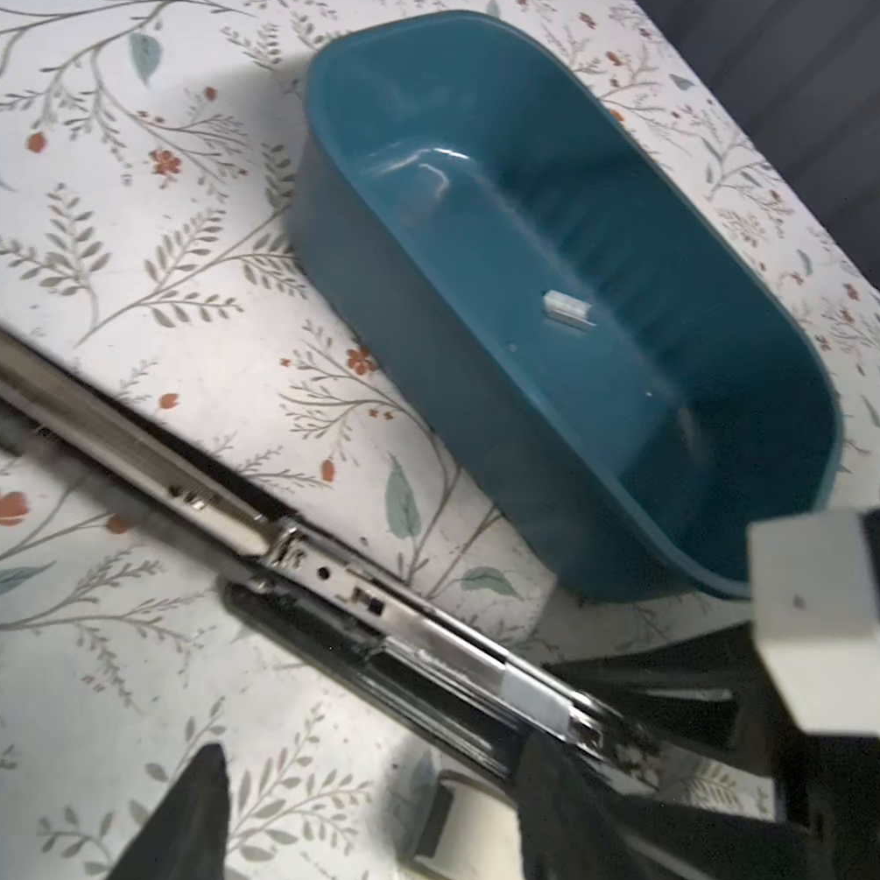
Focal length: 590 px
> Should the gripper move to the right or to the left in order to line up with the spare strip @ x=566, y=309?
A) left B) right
B)
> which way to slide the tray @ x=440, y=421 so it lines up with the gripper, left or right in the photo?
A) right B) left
B)
